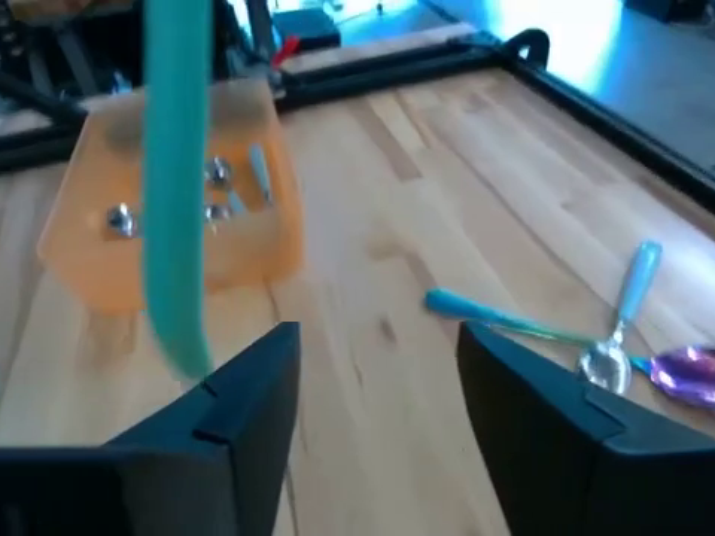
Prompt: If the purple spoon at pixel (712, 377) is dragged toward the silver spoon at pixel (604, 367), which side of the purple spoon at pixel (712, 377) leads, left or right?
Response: Left.

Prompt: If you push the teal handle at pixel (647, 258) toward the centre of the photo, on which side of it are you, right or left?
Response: Right.

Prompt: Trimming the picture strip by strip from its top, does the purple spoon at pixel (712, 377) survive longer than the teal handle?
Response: Yes.

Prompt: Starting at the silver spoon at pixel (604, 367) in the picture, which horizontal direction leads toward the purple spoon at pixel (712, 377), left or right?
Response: Right.

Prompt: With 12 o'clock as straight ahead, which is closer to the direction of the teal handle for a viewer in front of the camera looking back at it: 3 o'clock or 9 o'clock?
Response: 9 o'clock.

